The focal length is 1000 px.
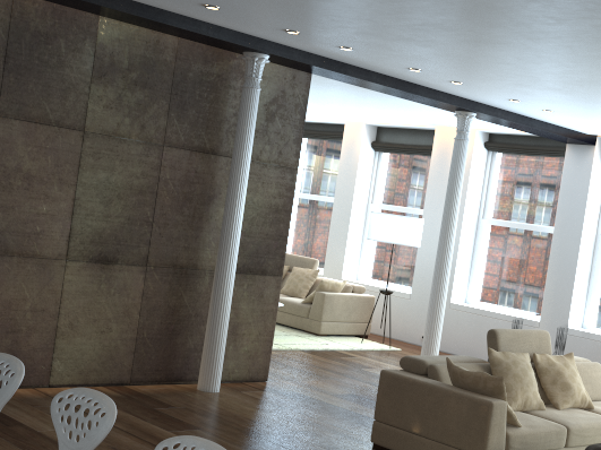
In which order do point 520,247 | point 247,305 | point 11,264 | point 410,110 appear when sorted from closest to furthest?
1. point 11,264
2. point 247,305
3. point 410,110
4. point 520,247

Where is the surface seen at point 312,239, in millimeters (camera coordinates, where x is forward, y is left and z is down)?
(15825, -197, 224)

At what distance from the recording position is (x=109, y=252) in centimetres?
802

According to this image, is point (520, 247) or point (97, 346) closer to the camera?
point (97, 346)

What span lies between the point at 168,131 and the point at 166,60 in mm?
578

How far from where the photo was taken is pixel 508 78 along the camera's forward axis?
8.50 meters

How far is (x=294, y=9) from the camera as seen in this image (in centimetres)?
684

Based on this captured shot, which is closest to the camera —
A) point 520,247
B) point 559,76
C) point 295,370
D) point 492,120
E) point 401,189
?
point 559,76

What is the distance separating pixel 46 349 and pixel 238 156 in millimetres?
2225

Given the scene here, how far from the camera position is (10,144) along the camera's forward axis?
7.34 meters

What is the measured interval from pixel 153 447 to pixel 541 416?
115 inches

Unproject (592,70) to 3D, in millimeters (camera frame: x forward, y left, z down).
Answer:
(7517, -2189, -1158)

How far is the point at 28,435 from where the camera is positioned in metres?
6.33

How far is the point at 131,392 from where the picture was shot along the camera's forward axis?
8.04 metres

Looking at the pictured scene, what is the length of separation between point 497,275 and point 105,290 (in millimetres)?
6689

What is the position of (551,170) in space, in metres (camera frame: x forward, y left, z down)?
(12.86, -3.22, -0.70)

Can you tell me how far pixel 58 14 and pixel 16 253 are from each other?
1808 millimetres

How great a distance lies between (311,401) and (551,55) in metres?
3.59

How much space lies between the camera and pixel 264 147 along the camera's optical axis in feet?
29.5

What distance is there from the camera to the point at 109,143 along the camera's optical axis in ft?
25.9

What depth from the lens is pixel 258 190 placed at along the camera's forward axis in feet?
29.6

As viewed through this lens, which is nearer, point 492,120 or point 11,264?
point 11,264

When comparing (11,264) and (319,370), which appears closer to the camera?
(11,264)
